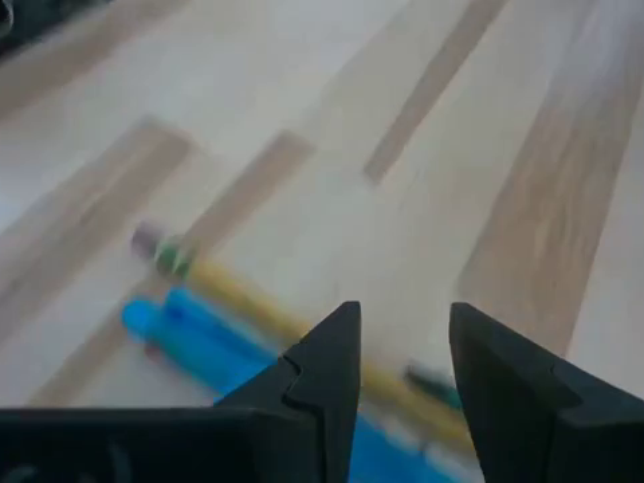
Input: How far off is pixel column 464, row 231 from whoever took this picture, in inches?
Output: 6.5in
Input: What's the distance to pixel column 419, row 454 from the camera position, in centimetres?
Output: 12.3cm
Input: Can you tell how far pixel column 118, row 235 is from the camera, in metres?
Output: 0.148m
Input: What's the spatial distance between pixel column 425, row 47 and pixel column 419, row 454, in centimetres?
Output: 18.5cm
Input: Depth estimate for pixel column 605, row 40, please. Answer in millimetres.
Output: 242mm
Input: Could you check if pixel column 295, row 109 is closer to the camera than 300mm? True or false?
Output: true
